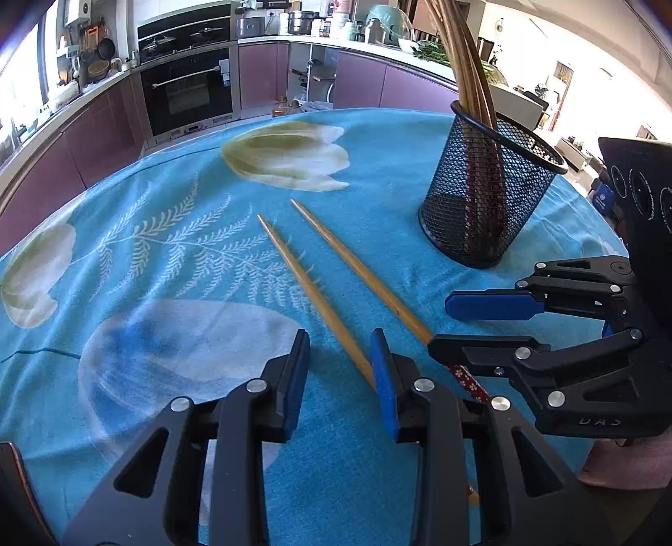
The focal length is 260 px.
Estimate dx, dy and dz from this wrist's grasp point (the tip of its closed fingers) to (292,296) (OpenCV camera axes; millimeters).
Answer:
(-26, -21, 13)

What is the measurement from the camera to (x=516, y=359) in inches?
3.37

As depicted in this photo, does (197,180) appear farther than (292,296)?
Yes

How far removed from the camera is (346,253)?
0.536ft

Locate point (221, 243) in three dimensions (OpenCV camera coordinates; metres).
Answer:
(-0.078, -0.019, 0.159)

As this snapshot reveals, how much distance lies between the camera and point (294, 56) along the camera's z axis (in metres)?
1.418

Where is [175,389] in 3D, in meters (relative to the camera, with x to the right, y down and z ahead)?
(-0.082, 0.059, 0.101)

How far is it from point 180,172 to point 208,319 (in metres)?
0.145

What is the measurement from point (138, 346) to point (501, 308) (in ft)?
0.677

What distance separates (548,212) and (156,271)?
1.333 ft

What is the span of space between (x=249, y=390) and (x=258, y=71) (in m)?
2.416

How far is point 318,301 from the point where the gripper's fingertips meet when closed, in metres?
0.024

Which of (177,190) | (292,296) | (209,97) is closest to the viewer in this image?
(292,296)

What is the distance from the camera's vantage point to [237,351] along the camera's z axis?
0.120 meters

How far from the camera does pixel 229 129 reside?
0.759 feet

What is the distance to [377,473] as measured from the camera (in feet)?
0.298

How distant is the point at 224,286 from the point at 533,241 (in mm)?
270

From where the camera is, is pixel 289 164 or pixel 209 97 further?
pixel 209 97

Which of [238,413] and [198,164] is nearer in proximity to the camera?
[238,413]

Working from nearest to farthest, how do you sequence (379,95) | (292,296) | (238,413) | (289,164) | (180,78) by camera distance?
(238,413) → (292,296) → (289,164) → (379,95) → (180,78)

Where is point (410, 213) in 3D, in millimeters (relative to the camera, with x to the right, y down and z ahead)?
(57, -47, 199)

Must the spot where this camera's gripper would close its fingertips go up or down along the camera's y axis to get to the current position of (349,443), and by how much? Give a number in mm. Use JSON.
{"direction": "down", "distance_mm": 44}

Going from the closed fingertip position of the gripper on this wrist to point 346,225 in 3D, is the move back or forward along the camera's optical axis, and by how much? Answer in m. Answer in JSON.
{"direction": "forward", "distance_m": 0.051}

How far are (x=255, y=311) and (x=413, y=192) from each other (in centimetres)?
16.7

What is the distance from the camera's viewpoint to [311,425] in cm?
10.3

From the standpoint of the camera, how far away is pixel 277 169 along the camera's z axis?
21.5cm

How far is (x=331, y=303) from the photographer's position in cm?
14.3
